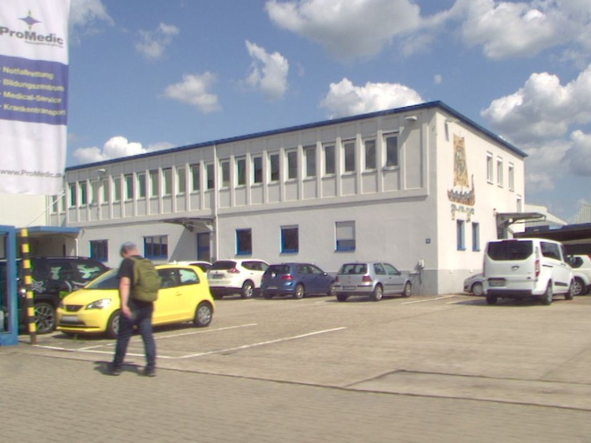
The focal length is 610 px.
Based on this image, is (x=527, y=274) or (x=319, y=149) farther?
(x=319, y=149)

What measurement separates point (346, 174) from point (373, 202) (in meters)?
1.91

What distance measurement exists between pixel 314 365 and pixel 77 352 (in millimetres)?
4296

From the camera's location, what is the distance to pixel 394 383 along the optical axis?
7.01m

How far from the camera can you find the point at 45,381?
7.86 meters

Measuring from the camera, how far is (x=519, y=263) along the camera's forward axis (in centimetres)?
1818

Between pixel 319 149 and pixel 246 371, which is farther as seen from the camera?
pixel 319 149

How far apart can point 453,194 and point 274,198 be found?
872 centimetres

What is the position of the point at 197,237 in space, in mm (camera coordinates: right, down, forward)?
(-5280, 868, 33605)

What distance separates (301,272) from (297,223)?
4908mm

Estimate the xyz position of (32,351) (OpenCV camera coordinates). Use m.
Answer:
(-4.45, 2.12, 10.44)

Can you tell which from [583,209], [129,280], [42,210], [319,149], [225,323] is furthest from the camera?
[583,209]

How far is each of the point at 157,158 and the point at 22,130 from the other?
2277 centimetres

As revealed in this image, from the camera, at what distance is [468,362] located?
335 inches

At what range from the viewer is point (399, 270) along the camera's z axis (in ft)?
86.3

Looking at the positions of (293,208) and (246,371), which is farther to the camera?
(293,208)

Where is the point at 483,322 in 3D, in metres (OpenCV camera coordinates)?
(4.37, 2.26, 13.94)

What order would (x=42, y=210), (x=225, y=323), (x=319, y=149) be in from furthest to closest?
(x=42, y=210), (x=319, y=149), (x=225, y=323)

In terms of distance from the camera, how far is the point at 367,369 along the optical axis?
8.06 m

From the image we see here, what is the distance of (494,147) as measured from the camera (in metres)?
32.1

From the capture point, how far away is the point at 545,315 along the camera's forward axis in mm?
15584

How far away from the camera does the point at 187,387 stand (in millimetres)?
7121

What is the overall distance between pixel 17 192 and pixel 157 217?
22.6 m
